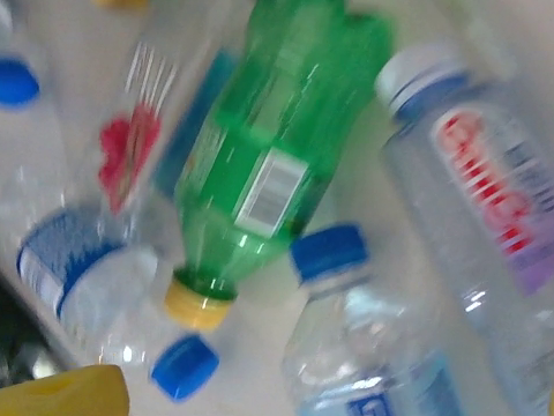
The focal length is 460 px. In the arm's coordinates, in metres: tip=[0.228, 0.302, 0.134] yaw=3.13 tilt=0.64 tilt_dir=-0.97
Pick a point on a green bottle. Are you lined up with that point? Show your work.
Green bottle: at (266, 180)
Where the gripper would land if lowered vertically: (441, 312)
Gap right in the image ≈ -0.058 m
Gap up in the image ≈ 0.055 m
Image right, in the arm's axes = (cos(yaw), sin(yaw)) = (cos(3.13), sin(3.13)) = (-1.000, 0.012)
Image up, in the arm's axes = (-sin(yaw), cos(yaw)) = (-0.012, -1.000)
Move = gap right × image right + gap up × image up = -0.058 × (-1.000, 0.012) + 0.055 × (-0.012, -1.000) = (0.057, -0.056) m
Goal = tip + move = (0.228, 0.302) + (0.057, -0.056) = (0.285, 0.246) m
Distance to move = √(0.057² + (-0.056)²) = 0.080 m
Lined up (within 0.02 m)? 0.080 ≥ 0.02, so no
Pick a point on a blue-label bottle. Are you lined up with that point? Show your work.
Blue-label bottle: at (381, 411)
Where the gripper would land if lowered vertically: (441, 312)
Gap right in the image ≈ -0.012 m
Gap up in the image ≈ -0.028 m
Image right, in the arm's axes = (cos(yaw), sin(yaw)) = (cos(3.13), sin(3.13)) = (-1.000, 0.012)
Image up, in the arm's axes = (-sin(yaw), cos(yaw)) = (-0.012, -1.000)
Move = gap right × image right + gap up × image up = -0.012 × (-1.000, 0.012) + (-0.028) × (-0.012, -1.000) = (0.012, 0.028) m
Goal = tip + move = (0.228, 0.302) + (0.012, 0.028) = (0.240, 0.330) m
Distance to move = √(0.012² + 0.028²) = 0.030 m
Lined up (within 0.02 m)? 0.030 ≥ 0.02, so no
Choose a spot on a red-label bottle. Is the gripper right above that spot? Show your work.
Red-label bottle: at (508, 227)
Where the gripper would land if lowered vertically: (441, 312)
Gap right in the image ≈ 0.031 m
Gap up in the image ≈ 0.035 m
Image right, in the arm's axes = (cos(yaw), sin(yaw)) = (cos(3.13), sin(3.13)) = (-1.000, 0.012)
Image up, in the arm's axes = (-sin(yaw), cos(yaw)) = (-0.012, -1.000)
Move = gap right × image right + gap up × image up = 0.031 × (-1.000, 0.012) + 0.035 × (-0.012, -1.000) = (-0.031, -0.035) m
Goal = tip + move = (0.228, 0.302) + (-0.031, -0.035) = (0.197, 0.267) m
Distance to move = √((-0.031)² + (-0.035)²) = 0.047 m
Lined up (within 0.02 m)? 0.047 ≥ 0.02, so no
